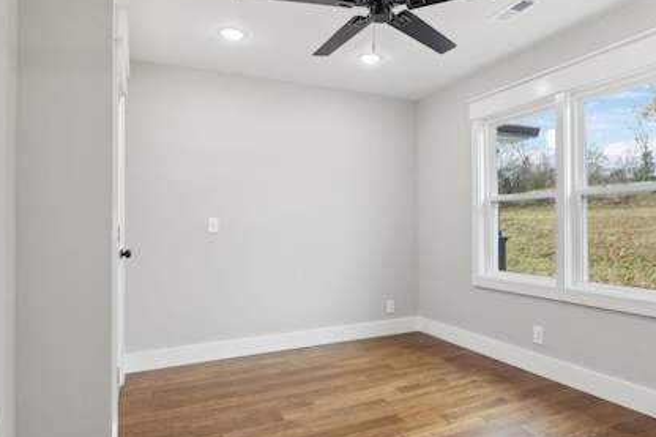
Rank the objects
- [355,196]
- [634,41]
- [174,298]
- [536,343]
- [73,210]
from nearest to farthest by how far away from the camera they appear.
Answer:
[73,210]
[634,41]
[536,343]
[174,298]
[355,196]

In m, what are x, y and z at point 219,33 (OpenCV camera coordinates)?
(-0.71, -1.26, 3.20)

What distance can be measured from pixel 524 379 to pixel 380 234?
2000 millimetres

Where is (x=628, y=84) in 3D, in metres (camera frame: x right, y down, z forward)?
(1.93, -0.86, 2.63)

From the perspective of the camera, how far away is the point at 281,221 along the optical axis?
412cm

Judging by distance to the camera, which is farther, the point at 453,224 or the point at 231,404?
the point at 453,224

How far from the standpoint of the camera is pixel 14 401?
197cm

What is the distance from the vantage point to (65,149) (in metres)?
2.10

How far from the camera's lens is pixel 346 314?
14.1 feet

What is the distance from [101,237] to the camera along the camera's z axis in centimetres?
213

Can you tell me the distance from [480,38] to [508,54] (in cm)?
44

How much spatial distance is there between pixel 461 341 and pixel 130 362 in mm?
2778

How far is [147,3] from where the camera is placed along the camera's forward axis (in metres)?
2.86

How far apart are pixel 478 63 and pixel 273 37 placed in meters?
1.67

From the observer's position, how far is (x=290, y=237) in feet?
13.6

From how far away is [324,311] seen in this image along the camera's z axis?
422cm

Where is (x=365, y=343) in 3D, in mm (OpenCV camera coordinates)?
(374, 1207, 4159)

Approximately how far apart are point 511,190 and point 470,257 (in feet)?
2.32

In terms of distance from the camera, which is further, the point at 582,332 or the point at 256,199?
the point at 256,199

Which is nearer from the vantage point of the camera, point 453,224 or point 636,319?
point 636,319

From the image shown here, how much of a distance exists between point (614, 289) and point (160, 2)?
3.39 metres

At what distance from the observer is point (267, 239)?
13.4 feet

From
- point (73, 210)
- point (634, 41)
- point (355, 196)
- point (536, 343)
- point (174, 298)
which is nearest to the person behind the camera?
point (73, 210)
